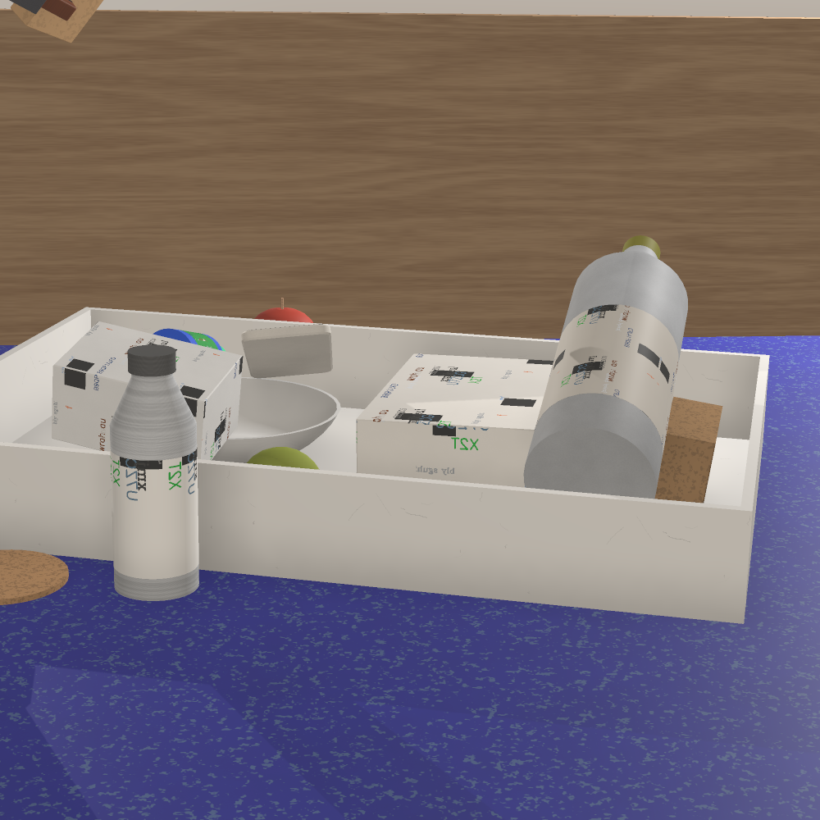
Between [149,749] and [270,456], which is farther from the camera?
[270,456]

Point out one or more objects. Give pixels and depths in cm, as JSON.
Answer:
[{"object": "box", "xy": [688, 450], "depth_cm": 126.2}, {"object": "phone", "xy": [288, 350], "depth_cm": 142.1}]

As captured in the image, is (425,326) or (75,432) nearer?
(75,432)

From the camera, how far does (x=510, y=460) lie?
4.312 feet

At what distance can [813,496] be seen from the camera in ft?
4.50

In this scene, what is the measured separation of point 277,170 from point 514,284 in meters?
0.29

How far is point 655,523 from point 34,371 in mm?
598

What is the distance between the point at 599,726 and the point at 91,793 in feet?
0.91

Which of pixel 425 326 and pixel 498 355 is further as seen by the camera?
pixel 425 326

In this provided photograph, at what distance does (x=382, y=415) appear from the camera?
1342 mm

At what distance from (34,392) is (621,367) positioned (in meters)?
0.53

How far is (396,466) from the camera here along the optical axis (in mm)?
1335

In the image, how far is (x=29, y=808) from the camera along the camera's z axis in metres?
0.89

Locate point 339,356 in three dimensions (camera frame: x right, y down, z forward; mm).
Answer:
(-61, -47, 1559)

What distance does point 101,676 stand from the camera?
1039 millimetres

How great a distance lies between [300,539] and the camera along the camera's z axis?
1.18 m

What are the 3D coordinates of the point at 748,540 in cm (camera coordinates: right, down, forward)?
(21.0, 8.1, 111.5)

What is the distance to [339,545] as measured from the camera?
117.6 centimetres
